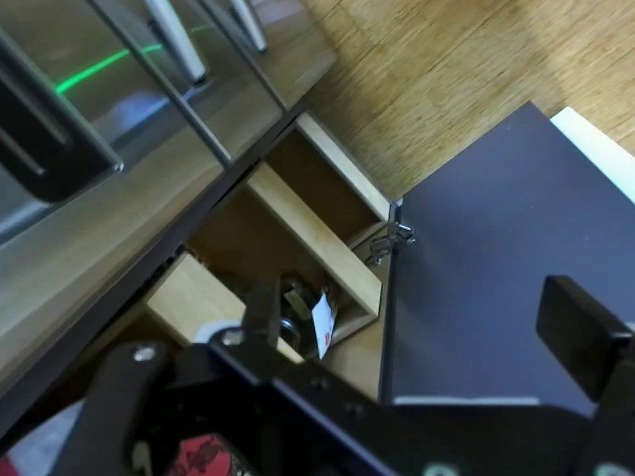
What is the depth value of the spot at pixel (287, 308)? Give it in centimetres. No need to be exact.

86cm

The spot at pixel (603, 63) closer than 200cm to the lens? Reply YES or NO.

YES

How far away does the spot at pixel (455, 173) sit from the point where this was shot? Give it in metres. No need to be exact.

1.11m

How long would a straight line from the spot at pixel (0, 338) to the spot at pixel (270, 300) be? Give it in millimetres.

169mm

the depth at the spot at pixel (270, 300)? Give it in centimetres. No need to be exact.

14cm

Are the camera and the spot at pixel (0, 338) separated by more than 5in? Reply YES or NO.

YES

